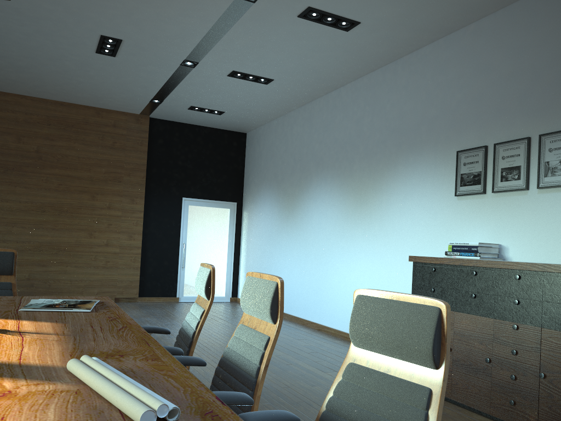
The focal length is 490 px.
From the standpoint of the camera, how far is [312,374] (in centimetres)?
482

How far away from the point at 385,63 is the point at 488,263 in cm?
351

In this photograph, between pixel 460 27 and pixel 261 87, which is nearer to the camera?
pixel 460 27

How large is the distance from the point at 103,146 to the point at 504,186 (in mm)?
7329

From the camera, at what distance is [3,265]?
149 inches

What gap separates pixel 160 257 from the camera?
9853 millimetres

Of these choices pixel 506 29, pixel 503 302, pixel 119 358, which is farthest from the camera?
pixel 506 29

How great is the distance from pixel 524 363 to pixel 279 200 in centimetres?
599

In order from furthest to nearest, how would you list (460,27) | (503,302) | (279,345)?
(279,345)
(460,27)
(503,302)

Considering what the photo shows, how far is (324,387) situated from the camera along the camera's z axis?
4.39 metres

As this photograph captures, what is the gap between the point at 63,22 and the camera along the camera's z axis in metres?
5.62

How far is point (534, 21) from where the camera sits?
14.6ft

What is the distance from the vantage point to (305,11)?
505 centimetres

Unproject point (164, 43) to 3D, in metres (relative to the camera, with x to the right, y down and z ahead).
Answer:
(-1.45, -2.37, 6.06)

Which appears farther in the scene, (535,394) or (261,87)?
(261,87)

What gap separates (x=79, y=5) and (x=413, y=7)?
351cm

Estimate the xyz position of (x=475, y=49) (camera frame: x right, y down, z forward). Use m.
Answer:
(2.03, -1.91, 5.06)

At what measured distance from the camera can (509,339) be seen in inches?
144

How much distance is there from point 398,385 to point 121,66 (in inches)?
265

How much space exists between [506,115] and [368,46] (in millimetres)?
1966

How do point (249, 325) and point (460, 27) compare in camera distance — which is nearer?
point (249, 325)

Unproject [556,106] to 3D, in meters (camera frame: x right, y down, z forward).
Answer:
(2.40, -1.10, 4.21)

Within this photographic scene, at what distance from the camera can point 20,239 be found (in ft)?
28.4
